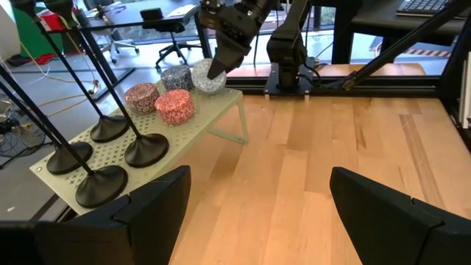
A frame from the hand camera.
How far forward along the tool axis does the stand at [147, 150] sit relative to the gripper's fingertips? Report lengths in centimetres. 22.7 centimetres
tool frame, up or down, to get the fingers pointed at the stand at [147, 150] down
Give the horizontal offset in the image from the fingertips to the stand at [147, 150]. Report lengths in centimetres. left 14.5 centimetres
